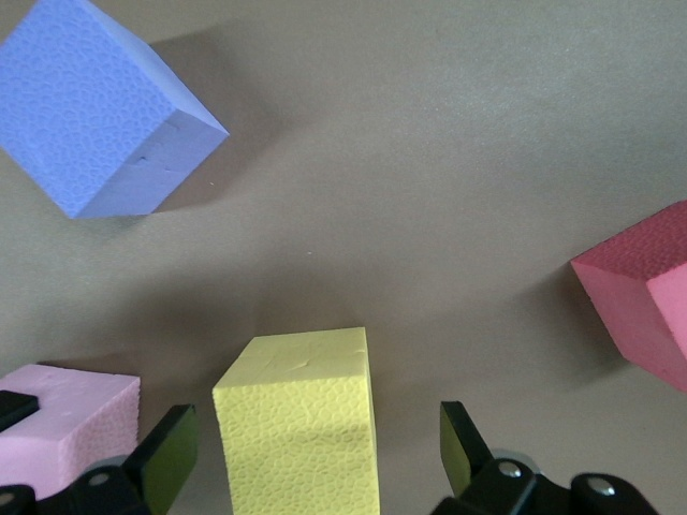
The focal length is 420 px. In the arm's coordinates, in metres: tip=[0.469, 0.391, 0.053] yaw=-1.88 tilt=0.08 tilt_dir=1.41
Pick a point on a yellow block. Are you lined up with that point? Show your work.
Yellow block: at (301, 417)
Spot straight below the gripper: (318, 410)
Gap right in the picture: about -0.007 m
Gap up in the picture: about -0.001 m
Picture right, in the arm's axes = (cos(yaw), sin(yaw)) = (cos(-1.88), sin(-1.88)) = (-0.304, -0.953)
Picture up, in the arm's axes = (-sin(yaw), cos(yaw)) = (0.953, -0.304)
Move = gap right * picture right + gap up * picture up = -0.007 * (-0.304, -0.953) + (-0.001) * (0.953, -0.304) = (0.001, 0.007) m
Goal = tip + move = (0.469, 0.391) + (0.001, 0.007) = (0.470, 0.398) m
Length of the move = sqrt(0.001^2 + 0.007^2) = 0.007 m
Lined up (within 0.02 m)? 0.007 < 0.02, so yes
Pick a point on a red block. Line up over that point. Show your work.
Red block: at (644, 291)
Spot straight below the gripper: (318, 410)
Gap right in the picture: about 0.125 m
Gap up in the picture: about 0.047 m
Picture right, in the arm's axes = (cos(yaw), sin(yaw)) = (cos(-1.88), sin(-1.88)) = (-0.304, -0.953)
Picture up, in the arm's axes = (-sin(yaw), cos(yaw)) = (0.953, -0.304)
Move = gap right * picture right + gap up * picture up = 0.125 * (-0.304, -0.953) + 0.047 * (0.953, -0.304) = (0.007, -0.133) m
Goal = tip + move = (0.469, 0.391) + (0.007, -0.133) = (0.476, 0.258) m
Length of the move = sqrt(0.007^2 + (-0.133)^2) = 0.133 m
Lined up before moving (within 0.02 m)? 0.133 >= 0.02, so no
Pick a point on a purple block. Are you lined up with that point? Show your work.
Purple block: at (102, 107)
Spot straight below the gripper: (318, 410)
Gap right in the picture: about -0.077 m
Gap up in the picture: about 0.116 m
Picture right, in the arm's axes = (cos(yaw), sin(yaw)) = (cos(-1.88), sin(-1.88)) = (-0.304, -0.953)
Picture up, in the arm's axes = (-sin(yaw), cos(yaw)) = (0.953, -0.304)
Move = gap right * picture right + gap up * picture up = -0.077 * (-0.304, -0.953) + 0.116 * (0.953, -0.304) = (0.134, 0.038) m
Goal = tip + move = (0.469, 0.391) + (0.134, 0.038) = (0.603, 0.429) m
Length of the move = sqrt(0.134^2 + 0.038^2) = 0.139 m
Lined up (within 0.02 m)? 0.139 >= 0.02, so no
